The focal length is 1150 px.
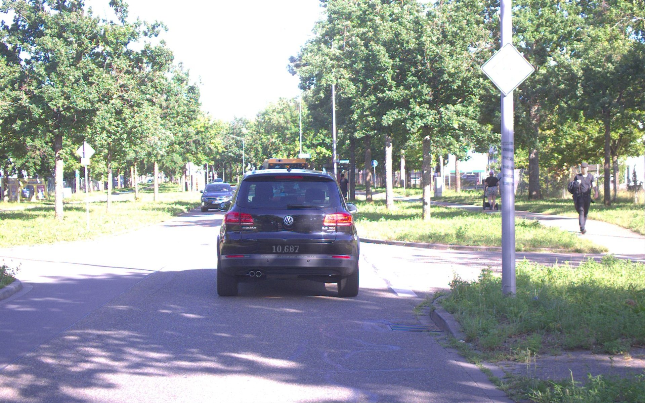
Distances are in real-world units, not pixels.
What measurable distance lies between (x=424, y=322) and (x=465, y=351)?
2.06m

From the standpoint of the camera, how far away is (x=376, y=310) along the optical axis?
13.6 metres

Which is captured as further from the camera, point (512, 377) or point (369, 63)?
point (369, 63)

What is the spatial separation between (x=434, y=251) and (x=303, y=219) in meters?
11.9

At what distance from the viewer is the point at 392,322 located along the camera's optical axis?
41.3 ft

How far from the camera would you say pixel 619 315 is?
35.5ft

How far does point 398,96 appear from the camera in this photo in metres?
33.9

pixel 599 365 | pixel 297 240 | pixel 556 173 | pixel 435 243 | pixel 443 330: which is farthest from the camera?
pixel 556 173

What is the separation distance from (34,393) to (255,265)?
5.74 m

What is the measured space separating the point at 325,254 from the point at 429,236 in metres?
14.3

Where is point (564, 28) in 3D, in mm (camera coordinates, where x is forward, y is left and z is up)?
(53863, -11406, 7856)

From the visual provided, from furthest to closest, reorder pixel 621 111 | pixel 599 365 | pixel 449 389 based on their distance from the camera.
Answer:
pixel 621 111 → pixel 599 365 → pixel 449 389

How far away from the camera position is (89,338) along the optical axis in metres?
11.1

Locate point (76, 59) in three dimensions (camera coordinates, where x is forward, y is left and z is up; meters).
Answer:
(39.82, 8.43, 4.74)

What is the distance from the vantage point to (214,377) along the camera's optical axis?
894 centimetres

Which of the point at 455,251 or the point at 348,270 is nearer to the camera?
the point at 348,270

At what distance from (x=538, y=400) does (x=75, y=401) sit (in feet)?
10.5

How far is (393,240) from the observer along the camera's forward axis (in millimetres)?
28448

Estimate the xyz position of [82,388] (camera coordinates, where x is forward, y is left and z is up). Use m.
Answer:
(8.58, 1.78, -1.41)

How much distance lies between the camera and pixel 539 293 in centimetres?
1330

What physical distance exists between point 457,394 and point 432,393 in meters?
0.19

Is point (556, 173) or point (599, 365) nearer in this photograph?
point (599, 365)

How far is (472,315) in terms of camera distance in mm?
11912
